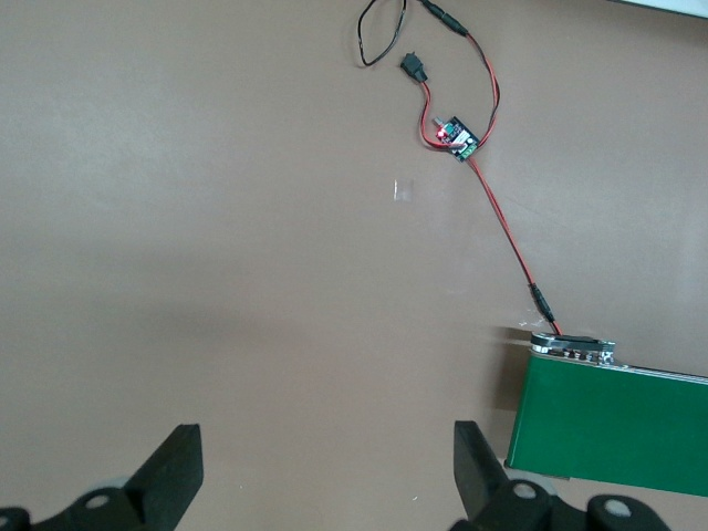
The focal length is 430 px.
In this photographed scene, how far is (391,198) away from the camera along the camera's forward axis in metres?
0.567

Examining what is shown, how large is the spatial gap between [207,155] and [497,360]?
47.9 centimetres

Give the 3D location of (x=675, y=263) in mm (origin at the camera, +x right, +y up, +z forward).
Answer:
(438, 9, 586)

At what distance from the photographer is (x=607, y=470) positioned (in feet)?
1.779

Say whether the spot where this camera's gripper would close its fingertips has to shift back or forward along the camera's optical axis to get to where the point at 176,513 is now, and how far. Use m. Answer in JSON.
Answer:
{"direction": "back", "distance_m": 0.034}

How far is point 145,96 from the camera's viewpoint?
54.5 centimetres

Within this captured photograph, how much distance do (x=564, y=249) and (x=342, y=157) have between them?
32.4 centimetres

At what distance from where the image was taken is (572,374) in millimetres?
529

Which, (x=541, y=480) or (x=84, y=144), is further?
(x=541, y=480)

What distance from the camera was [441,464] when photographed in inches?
24.14

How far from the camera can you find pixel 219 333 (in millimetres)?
583

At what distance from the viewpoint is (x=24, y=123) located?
1.787ft

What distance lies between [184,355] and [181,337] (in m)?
0.025

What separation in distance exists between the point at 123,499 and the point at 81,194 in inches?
22.32

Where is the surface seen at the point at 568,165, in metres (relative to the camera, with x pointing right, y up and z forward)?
(0.280, 0.140, 0.567)

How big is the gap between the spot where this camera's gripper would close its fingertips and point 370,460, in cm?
49.3

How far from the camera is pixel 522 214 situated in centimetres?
57.3

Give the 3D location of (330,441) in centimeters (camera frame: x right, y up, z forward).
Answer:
(-3.9, -24.3, 60.5)

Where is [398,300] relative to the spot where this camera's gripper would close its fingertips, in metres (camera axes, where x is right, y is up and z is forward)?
(0.066, 0.022, 0.419)

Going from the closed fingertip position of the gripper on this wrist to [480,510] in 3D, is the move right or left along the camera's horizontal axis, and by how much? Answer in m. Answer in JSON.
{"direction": "right", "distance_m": 0.041}

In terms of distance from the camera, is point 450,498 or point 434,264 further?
point 450,498

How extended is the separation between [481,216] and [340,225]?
0.189 m

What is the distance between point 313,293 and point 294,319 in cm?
4.3

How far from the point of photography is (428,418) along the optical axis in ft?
1.983
